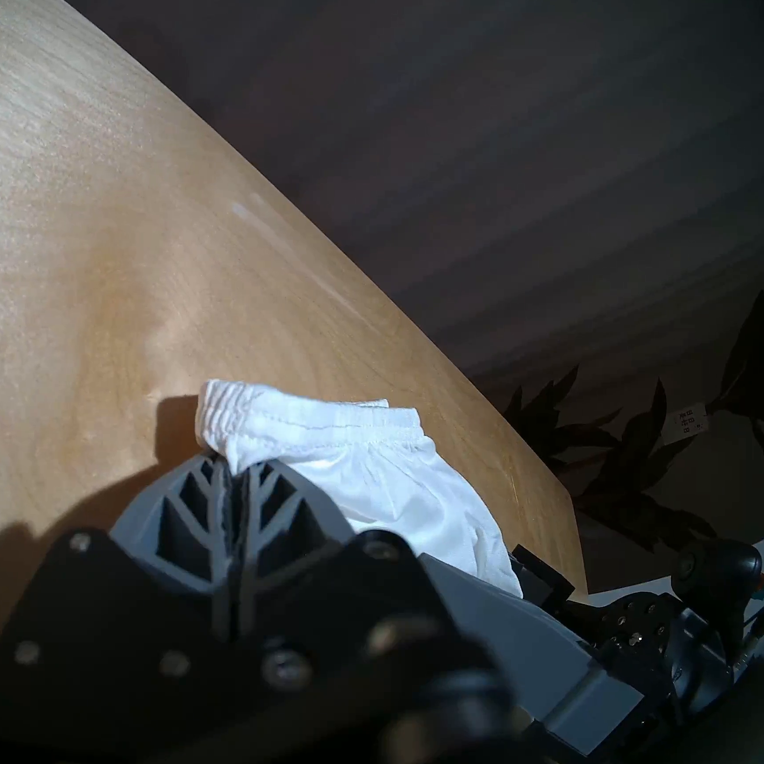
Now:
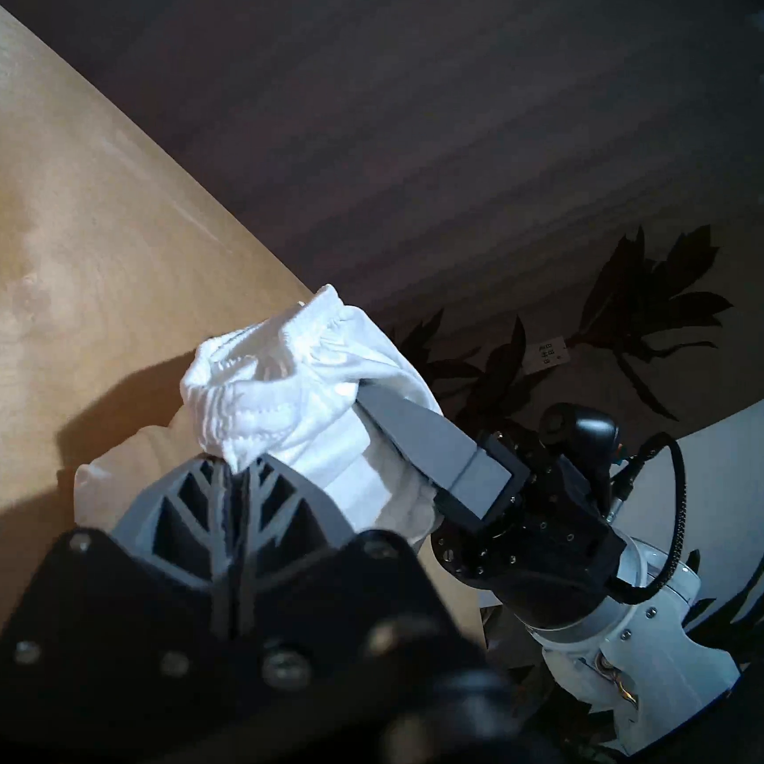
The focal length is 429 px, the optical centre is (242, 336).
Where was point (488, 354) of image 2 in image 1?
[626, 421]
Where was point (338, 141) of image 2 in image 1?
[464, 184]
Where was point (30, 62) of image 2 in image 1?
[155, 115]
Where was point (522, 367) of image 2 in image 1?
[660, 436]
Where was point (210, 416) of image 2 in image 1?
moved
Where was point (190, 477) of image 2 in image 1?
on the gripper
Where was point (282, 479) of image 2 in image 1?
on the gripper
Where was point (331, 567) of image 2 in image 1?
on the gripper
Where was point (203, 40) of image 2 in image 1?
[321, 85]
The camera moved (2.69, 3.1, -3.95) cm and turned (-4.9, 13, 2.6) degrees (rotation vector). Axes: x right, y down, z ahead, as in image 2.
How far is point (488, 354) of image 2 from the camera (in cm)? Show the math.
In image 1: (626, 421)
Lens distortion: too large to triangulate
Depth by eye ≈ 116.8 cm
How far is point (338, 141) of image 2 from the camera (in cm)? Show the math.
In image 1: (464, 184)
Lens distortion: too large to triangulate
Depth by eye ≈ 87.8 cm
